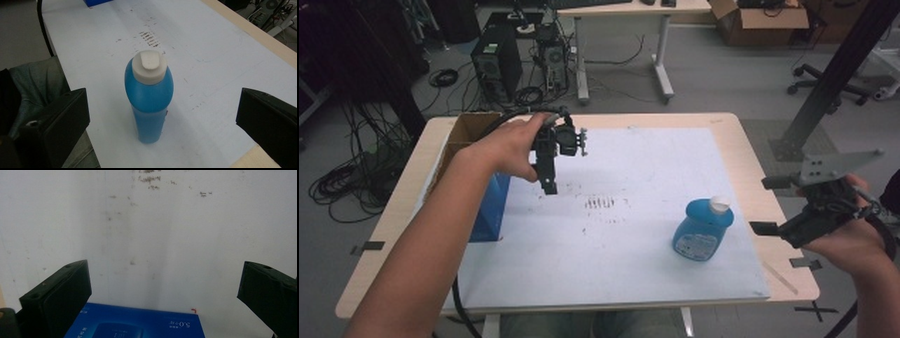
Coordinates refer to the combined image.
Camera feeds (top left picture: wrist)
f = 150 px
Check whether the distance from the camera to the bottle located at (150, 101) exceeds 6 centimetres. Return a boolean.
True
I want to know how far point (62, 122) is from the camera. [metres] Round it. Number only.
0.07
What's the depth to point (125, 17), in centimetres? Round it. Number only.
48
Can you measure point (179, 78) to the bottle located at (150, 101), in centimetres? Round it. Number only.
23
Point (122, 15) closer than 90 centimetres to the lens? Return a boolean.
True
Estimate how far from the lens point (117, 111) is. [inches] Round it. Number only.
12
